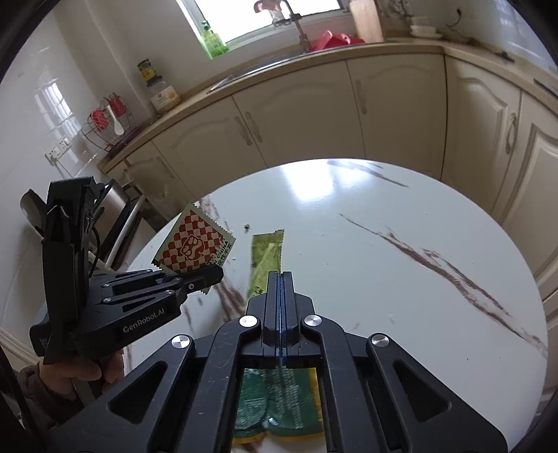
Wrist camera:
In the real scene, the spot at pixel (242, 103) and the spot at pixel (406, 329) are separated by 81.4 centimetres, point to point.
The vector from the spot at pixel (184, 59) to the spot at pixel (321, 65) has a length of 92.7 centimetres.
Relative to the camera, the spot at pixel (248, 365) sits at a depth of 6.6 centimetres.
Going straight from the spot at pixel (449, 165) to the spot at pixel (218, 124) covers 107.0 centimetres.
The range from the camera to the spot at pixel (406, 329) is 12.3 centimetres.
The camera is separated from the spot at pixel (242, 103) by 70.2 centimetres.
